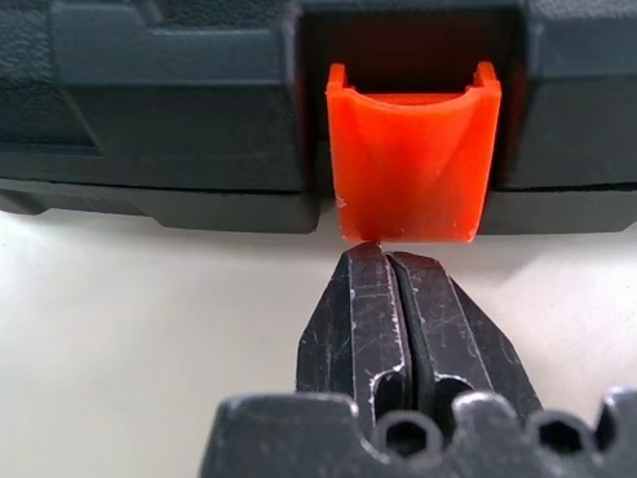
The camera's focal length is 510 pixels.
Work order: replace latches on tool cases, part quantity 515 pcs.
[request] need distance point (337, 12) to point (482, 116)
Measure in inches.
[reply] about 1.0 inches
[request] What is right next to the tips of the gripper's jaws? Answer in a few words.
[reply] The bottom edge of the latch
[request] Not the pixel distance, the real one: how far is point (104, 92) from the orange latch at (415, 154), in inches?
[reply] about 2.0 inches
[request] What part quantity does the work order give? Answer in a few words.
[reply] 515 pcs
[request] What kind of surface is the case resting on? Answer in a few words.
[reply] A plain, pale surface
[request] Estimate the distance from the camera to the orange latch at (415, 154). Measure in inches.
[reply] about 3.2 inches
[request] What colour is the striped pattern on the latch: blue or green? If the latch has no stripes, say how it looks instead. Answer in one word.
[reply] Plain
